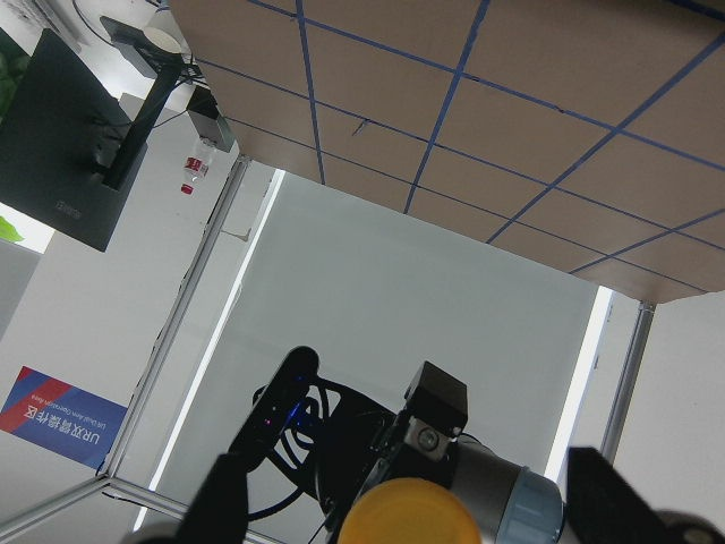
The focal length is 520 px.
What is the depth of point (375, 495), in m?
0.159
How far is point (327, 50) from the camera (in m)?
0.812
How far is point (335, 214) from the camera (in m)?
2.505
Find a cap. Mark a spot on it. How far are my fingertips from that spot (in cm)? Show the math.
Where the fingertips would meet: at (404, 465), depth: about 16.0 cm
Cap: at (409, 512), depth: about 15.1 cm
Forward = object depth - fingertip depth = 15.1 - 16.0 = -0.9 cm
Right of the fingertips: about 0.1 cm
Down from the fingertips: about 1.0 cm
Total distance = sqrt(forward^2 + right^2 + down^2) = sqrt((-0.9)^2 + 0.1^2 + 1.0^2) = 1.3 cm
